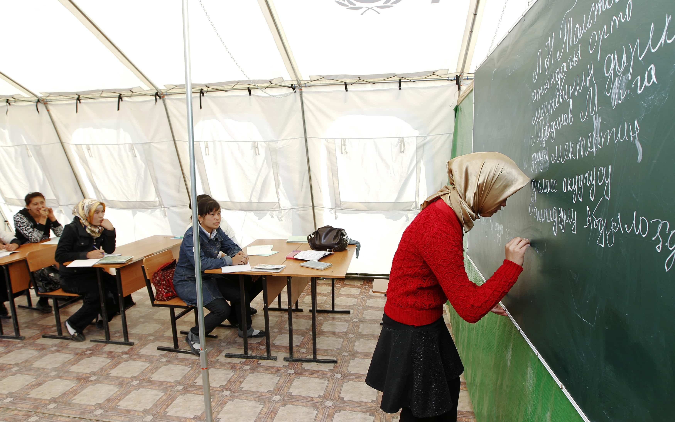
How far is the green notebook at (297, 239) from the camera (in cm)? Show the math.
Opposite edges: (287, 239), (307, 239)
Real size: about 21.9 cm
Size in pixels = 307 - 287 = 20 px
Focal length: about 370 px
Depth = focal length * real size / size in pixels = 370 * 21.9 / 20 = 405.1 cm
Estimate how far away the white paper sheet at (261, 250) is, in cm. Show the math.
Opposite edges: (246, 250), (271, 249)
Real size: about 24.7 cm
Size in pixels = sqrt((271 - 246)^2 + (250 - 249)^2) = 25 px
Depth = focal length * real size / size in pixels = 370 * 24.7 / 25 = 365.6 cm
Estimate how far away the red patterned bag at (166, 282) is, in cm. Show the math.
Opposite edges: (164, 263), (165, 301)
Real size: about 32.1 cm
Size in pixels = sqrt((165 - 164)^2 + (301 - 263)^2) = 38 px
Depth = focal length * real size / size in pixels = 370 * 32.1 / 38 = 312.6 cm
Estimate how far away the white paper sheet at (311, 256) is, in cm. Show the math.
Opposite edges: (299, 252), (333, 253)
Real size: about 30.4 cm
Size in pixels = sqrt((333 - 299)^2 + (253 - 252)^2) = 34 px
Depth = focal length * real size / size in pixels = 370 * 30.4 / 34 = 330.8 cm
